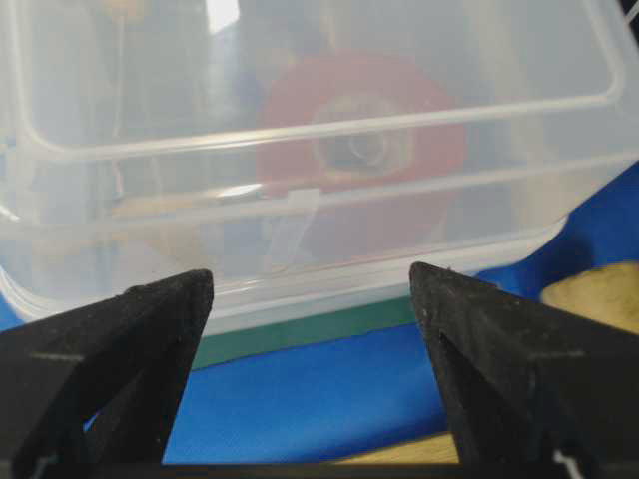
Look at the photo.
true distance pixel column 170, row 405 to pixel column 119, row 336 - 3.2 cm
sensor-to-pixel column 571, row 447 distance - 7.7 cm
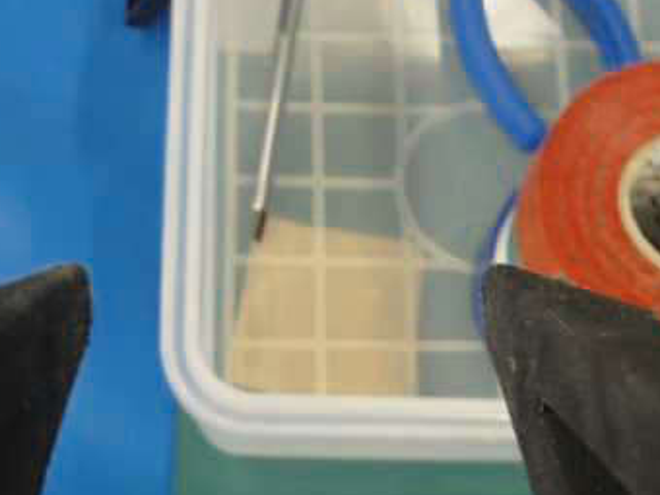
true distance pixel column 292, row 389 to pixel column 484, row 134 - 9.7 cm
sensor-to-pixel column 468, row 162 distance - 37.0 cm
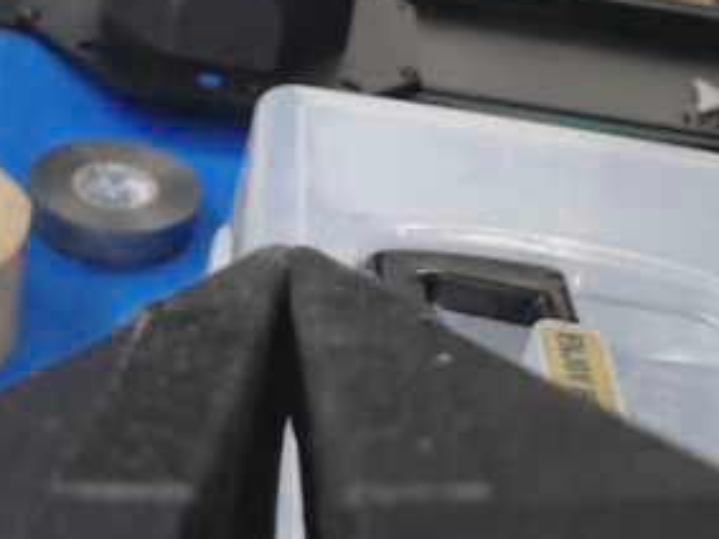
true distance pixel column 628, row 497 to pixel column 36, row 430 - 3.6 cm
sensor-to-pixel column 36, row 430 distance - 10.1 cm
